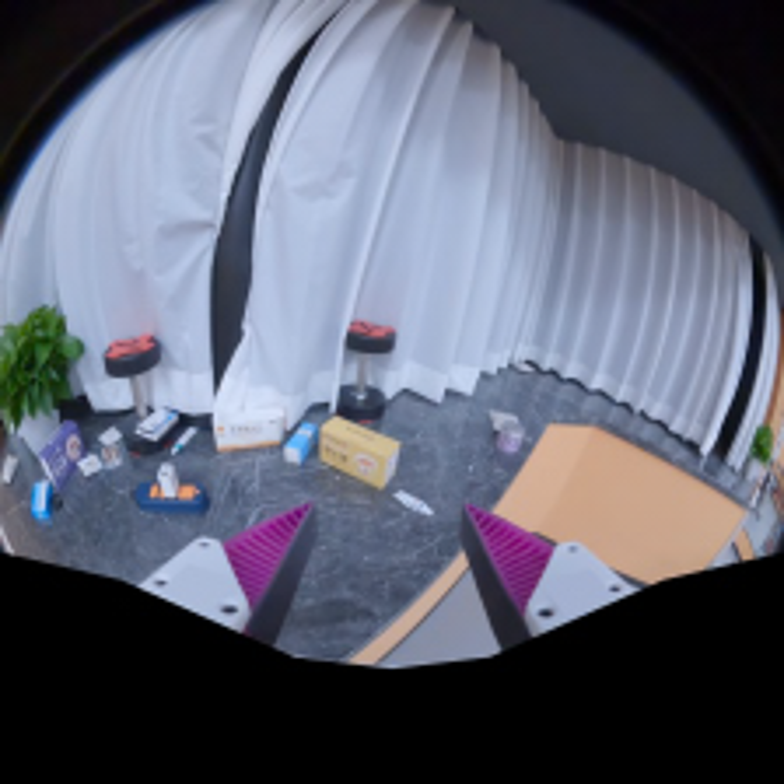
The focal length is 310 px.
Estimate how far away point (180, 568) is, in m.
0.07
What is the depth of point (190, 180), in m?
0.38
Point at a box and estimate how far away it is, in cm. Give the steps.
Pixel: (365, 456)
Endpoints: (349, 471), (367, 429)
Span in the image = √((367 − 349)² + (471 − 429)²) = 46 px
Physical span ≈ 10.5 cm
Depth = focal length × physical span ÷ span in the image = 310 × 10.5 ÷ 46 = 70.8 cm
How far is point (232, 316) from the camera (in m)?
0.62
